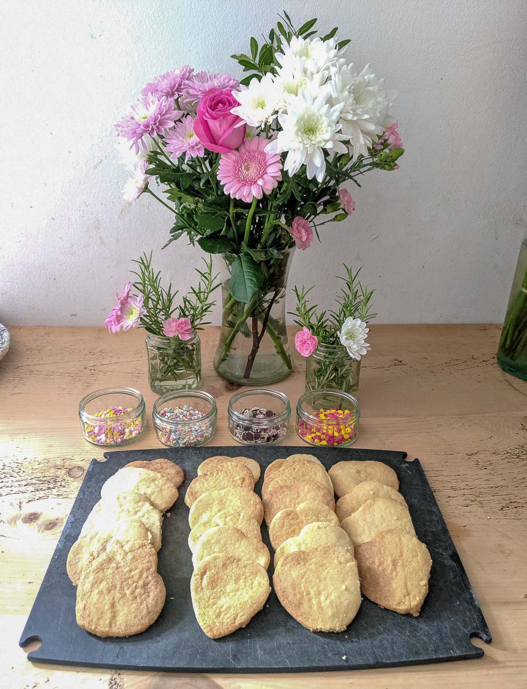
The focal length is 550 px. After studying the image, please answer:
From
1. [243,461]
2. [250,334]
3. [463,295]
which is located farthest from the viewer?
[463,295]

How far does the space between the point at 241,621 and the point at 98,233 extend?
913 millimetres

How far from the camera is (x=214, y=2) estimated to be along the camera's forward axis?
109cm

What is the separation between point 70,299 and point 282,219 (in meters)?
0.65

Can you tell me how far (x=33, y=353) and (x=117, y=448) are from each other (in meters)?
0.41

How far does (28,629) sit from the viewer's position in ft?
2.23

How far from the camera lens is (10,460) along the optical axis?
972 millimetres

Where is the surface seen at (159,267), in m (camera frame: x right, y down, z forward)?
(-0.25, -0.18, 1.32)

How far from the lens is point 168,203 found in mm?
1215

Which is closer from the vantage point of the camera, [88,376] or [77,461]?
[77,461]

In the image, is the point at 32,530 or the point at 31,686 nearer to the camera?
the point at 31,686

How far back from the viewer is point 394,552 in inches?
29.8

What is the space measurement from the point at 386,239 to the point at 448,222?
15 centimetres

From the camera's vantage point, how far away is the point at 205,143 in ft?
2.78

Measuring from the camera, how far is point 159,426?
100 cm

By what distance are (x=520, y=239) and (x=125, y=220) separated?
0.95m

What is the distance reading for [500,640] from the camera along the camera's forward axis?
69 cm

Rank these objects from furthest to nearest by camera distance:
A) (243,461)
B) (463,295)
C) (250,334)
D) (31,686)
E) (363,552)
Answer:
1. (463,295)
2. (250,334)
3. (243,461)
4. (363,552)
5. (31,686)

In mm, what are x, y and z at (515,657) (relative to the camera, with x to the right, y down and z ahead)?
(307, 381, 670)

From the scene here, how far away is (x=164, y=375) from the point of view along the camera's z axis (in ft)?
3.74

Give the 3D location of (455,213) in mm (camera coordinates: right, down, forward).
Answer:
(454, -312, 1305)

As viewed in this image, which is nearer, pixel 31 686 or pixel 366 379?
pixel 31 686

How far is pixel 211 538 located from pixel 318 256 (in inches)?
29.8
